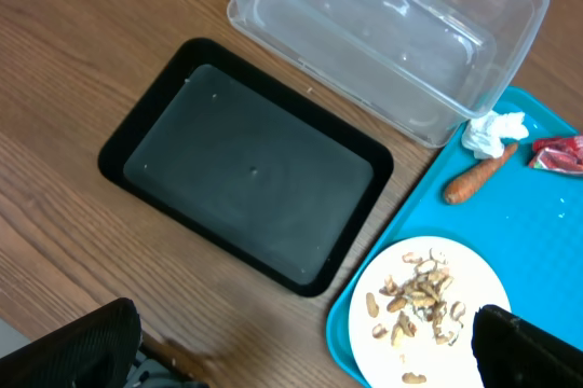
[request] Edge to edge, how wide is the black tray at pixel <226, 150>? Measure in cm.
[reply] 19.1 centimetres
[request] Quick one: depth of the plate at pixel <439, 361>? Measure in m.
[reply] 0.383 metres
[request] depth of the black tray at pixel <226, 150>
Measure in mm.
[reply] 400 millimetres
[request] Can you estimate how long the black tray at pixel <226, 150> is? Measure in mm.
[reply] 274 millimetres
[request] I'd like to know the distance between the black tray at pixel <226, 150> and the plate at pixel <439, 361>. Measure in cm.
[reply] 33.4 centimetres
